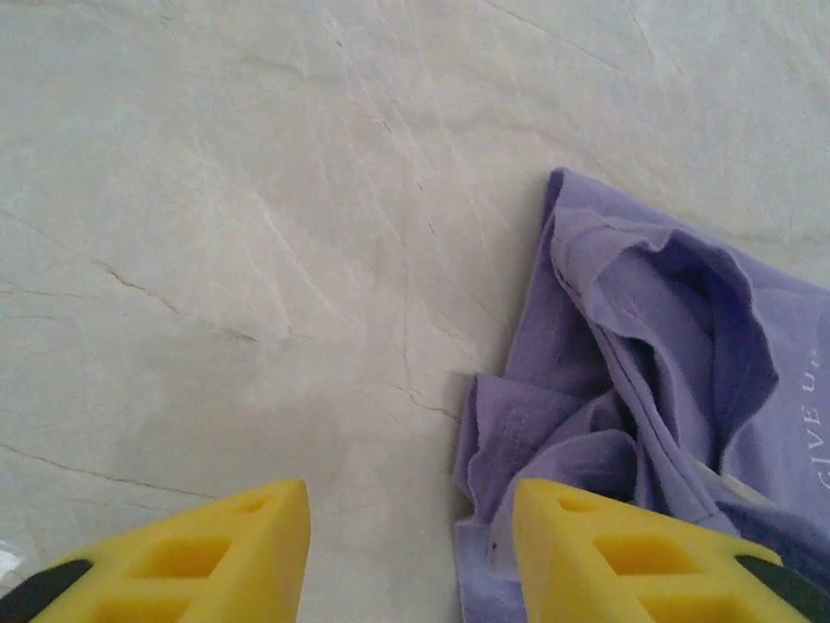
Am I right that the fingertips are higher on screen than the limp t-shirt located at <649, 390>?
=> No.
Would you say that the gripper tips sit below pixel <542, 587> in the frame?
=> No.
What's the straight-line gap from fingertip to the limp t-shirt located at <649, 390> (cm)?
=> About 10.2 centimetres.
